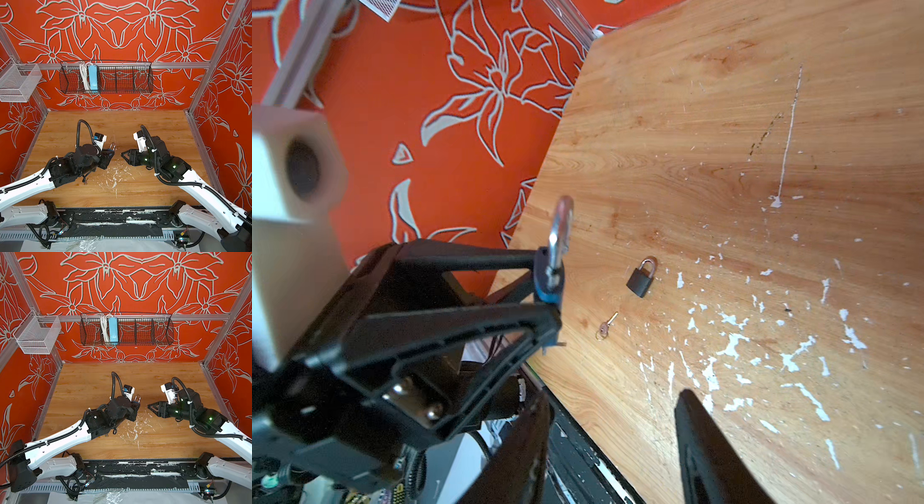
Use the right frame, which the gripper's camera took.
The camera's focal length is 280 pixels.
Q1. What's the tool-frame vertical offset between the gripper's line and the lock located at (548,279)?
A1. 1.2 cm up

Q2. Give the lateral move that would center the gripper on the small dark padlock located at (641,277).
A2. 4.2 cm to the right

Q3. Robot, is the small key located at (607,325) under 61 cm from your finger tips?
A3. yes

Q4. In this picture, the lock located at (548,279) is left of the gripper or right?
A4. left

